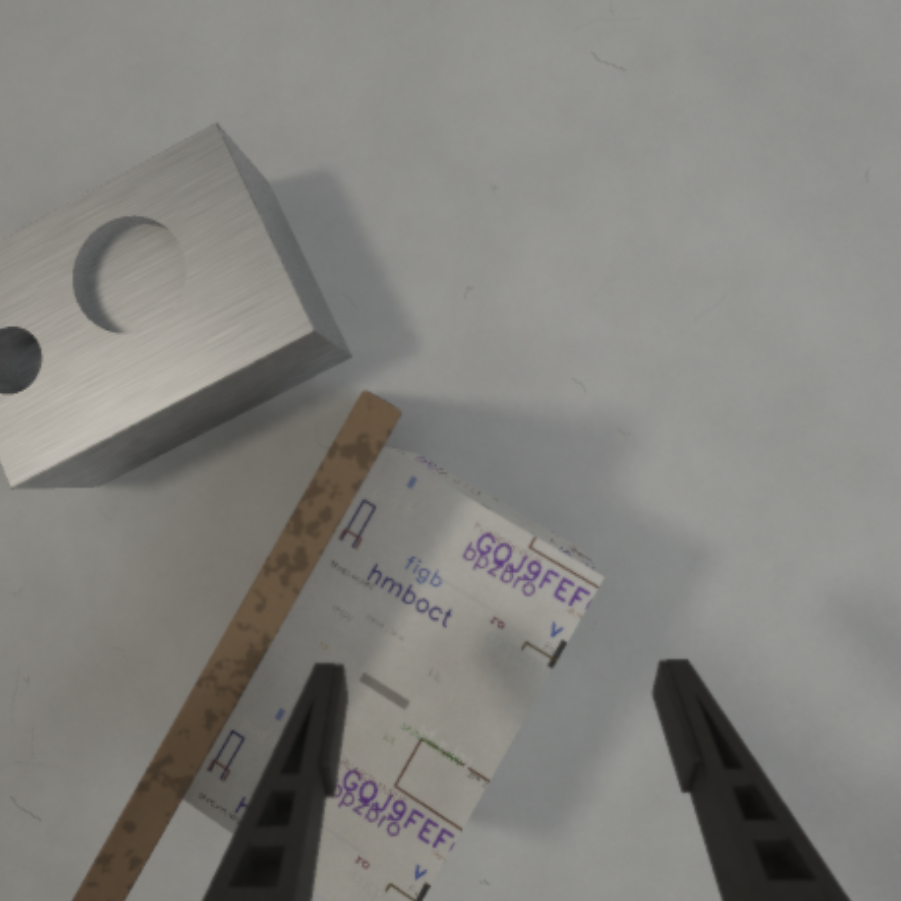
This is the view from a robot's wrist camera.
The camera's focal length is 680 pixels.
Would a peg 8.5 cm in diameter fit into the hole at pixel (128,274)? No.
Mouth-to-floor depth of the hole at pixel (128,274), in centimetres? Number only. 0.8
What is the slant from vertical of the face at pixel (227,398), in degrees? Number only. 0
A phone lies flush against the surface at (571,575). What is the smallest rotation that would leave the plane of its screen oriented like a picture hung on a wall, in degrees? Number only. 89
